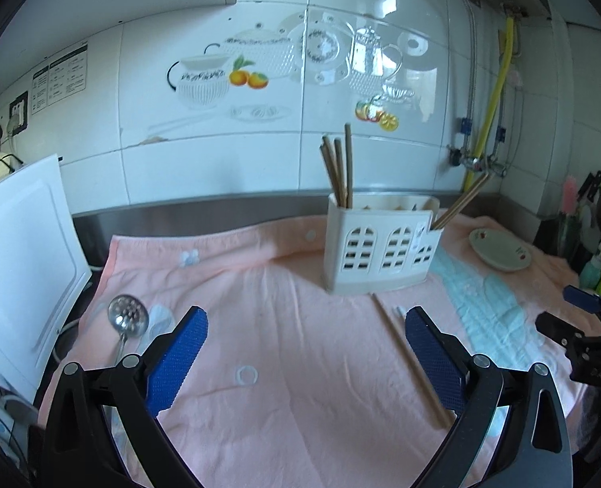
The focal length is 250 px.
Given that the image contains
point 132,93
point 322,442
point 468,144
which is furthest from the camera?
point 468,144

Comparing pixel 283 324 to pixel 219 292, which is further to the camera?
pixel 219 292

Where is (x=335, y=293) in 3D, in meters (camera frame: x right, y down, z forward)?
(0.054, 0.078, 0.377)

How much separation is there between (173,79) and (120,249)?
313mm

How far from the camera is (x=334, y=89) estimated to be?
36.9cm

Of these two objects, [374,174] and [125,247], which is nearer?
[125,247]

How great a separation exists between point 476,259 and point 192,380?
1.941 ft

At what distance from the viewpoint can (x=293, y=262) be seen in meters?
0.445

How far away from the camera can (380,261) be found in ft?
1.160

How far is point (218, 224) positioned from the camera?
419mm

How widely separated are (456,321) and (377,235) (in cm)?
19.2

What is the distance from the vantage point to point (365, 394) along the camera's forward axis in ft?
0.750

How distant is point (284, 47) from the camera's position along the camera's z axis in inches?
12.28

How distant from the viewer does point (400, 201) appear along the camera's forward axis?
0.378 metres

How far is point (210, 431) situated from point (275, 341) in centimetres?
14.1

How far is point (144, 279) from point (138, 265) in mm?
47

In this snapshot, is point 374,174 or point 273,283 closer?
point 273,283

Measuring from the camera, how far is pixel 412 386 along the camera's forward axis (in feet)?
0.760

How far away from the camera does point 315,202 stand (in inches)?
17.56

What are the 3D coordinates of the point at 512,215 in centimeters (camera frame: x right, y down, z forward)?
(63.4, -8.1, 53.4)

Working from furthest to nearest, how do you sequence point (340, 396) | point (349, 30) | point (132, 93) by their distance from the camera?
1. point (349, 30)
2. point (132, 93)
3. point (340, 396)

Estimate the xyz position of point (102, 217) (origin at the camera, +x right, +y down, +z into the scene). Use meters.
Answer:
(-0.379, -0.048, 0.358)

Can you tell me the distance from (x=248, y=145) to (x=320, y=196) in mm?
158
